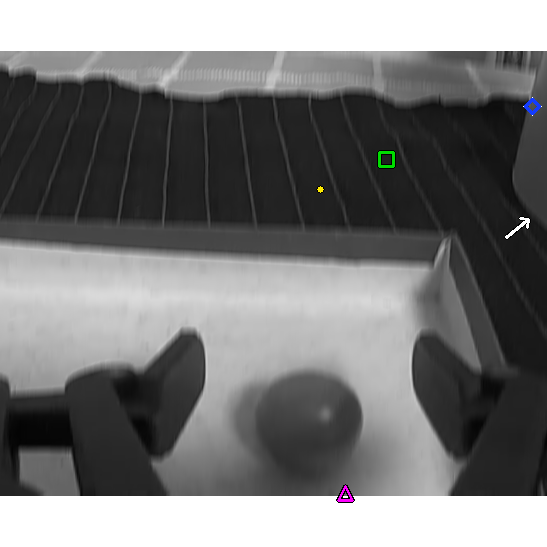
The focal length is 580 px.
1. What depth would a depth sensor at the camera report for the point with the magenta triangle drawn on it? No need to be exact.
Maybe 19 cm.
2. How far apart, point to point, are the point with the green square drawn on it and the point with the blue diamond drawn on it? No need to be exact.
Estimated: 10 cm.
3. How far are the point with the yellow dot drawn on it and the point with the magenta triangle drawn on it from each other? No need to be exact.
roughly 19 cm
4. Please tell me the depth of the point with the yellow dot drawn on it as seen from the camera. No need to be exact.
Maybe 34 cm.
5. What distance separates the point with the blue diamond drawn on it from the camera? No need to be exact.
That's 32 cm.
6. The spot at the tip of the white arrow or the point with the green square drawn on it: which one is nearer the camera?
The spot at the tip of the white arrow is closer to the camera.
